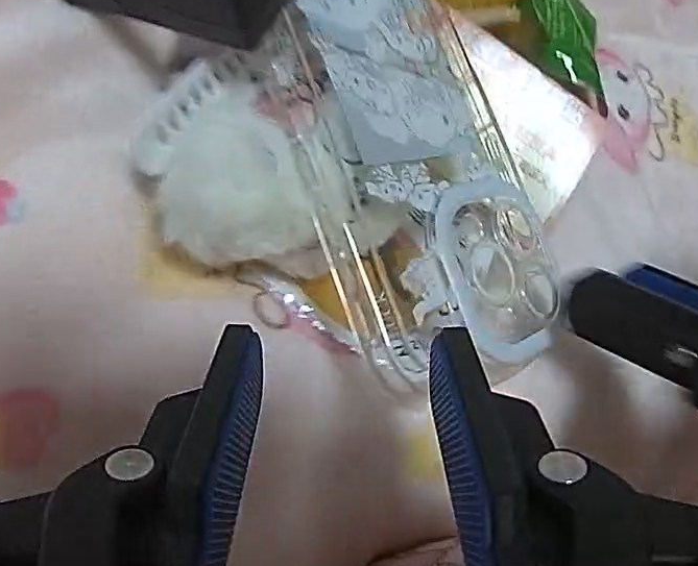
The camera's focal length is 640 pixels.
**Question:** which is deeper the spot at (677,483) or the spot at (262,435)
**Answer:** The spot at (677,483).

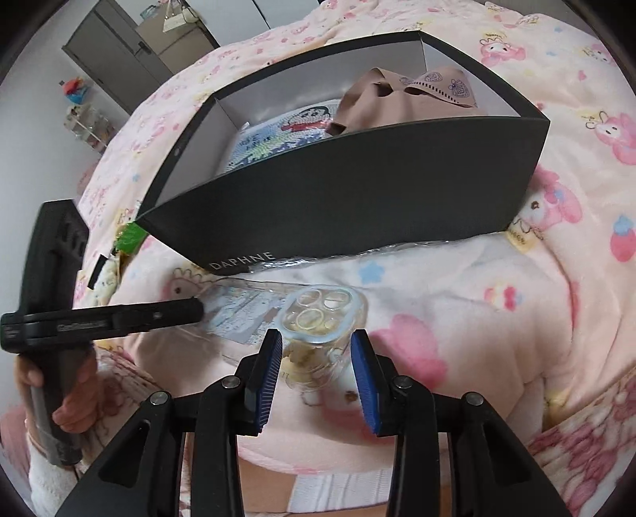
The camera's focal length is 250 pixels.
**Question:** which is deeper the spot at (271,122) or the spot at (243,204)
**Answer:** The spot at (271,122).

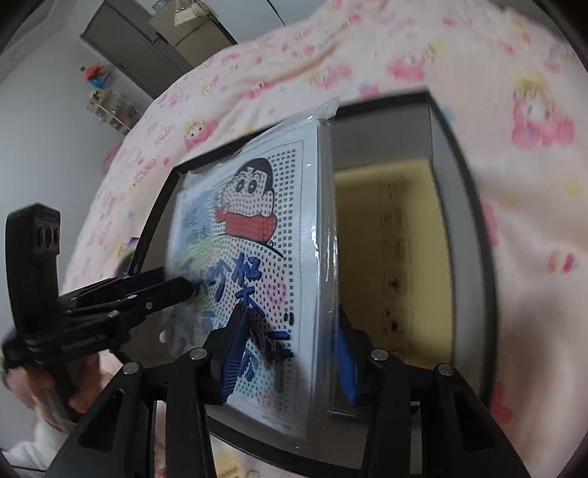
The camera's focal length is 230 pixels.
**Question:** which is deeper the spot at (364,225) or the spot at (218,287)
**Answer:** The spot at (364,225).

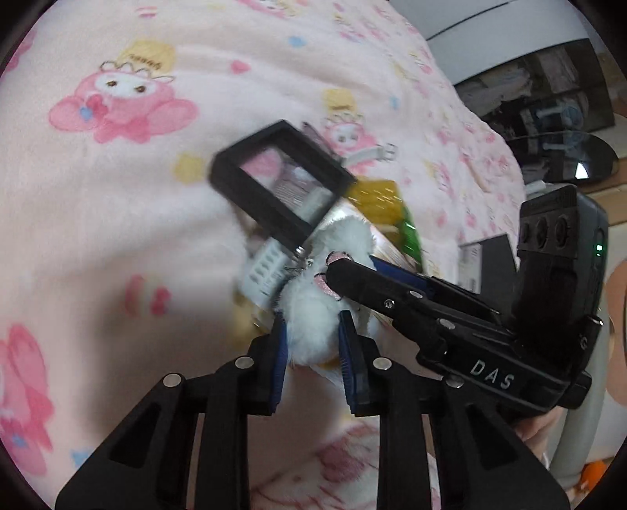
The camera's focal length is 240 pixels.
**Question:** which is deeper the spot at (472,106) or the spot at (226,270)
**Answer:** The spot at (472,106).

